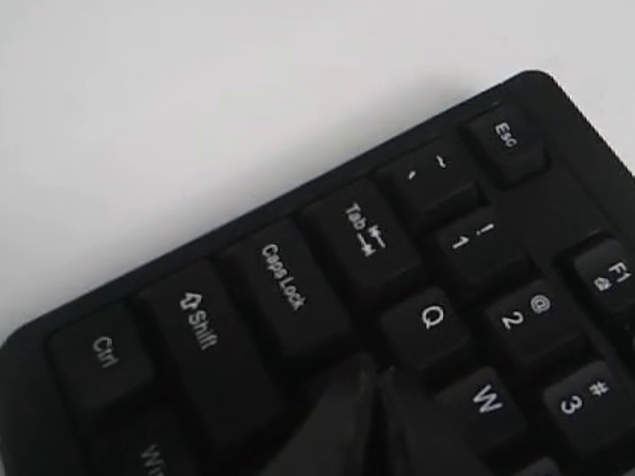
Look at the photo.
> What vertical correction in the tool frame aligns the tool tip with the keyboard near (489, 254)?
2.1 cm up
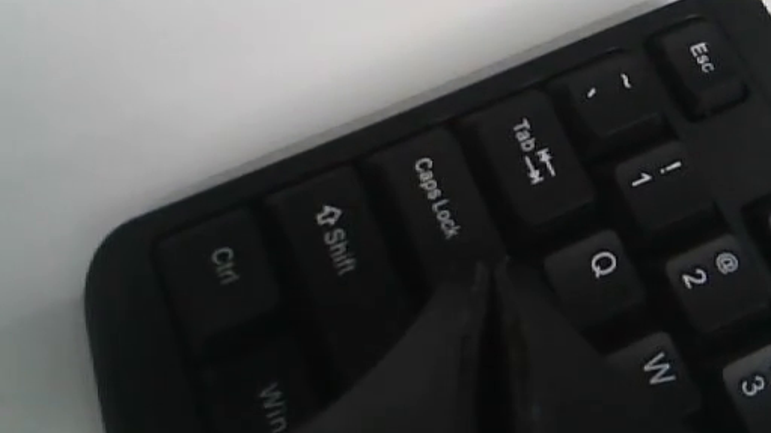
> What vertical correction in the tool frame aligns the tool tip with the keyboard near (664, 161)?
2.4 cm up
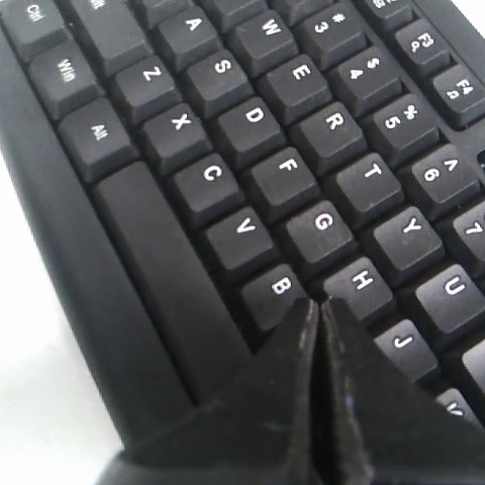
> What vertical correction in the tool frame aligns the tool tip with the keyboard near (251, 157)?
4.2 cm up
